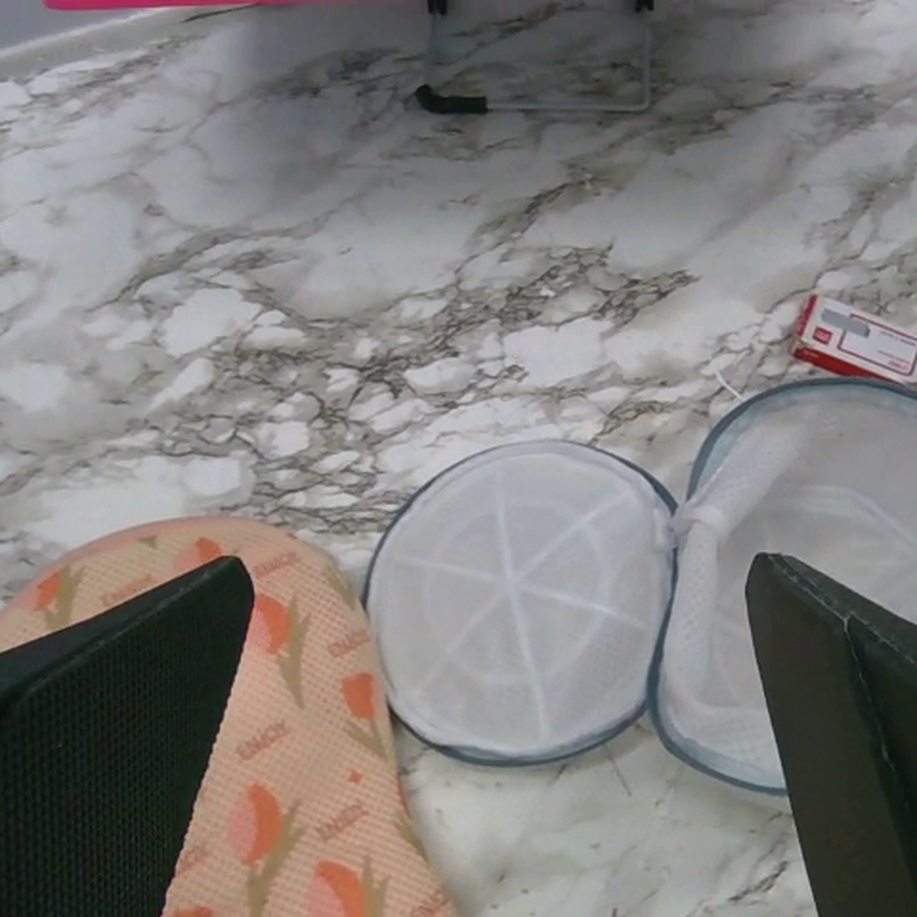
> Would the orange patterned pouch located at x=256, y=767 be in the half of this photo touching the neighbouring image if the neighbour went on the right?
no
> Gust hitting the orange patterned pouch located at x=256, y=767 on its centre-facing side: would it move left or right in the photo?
left
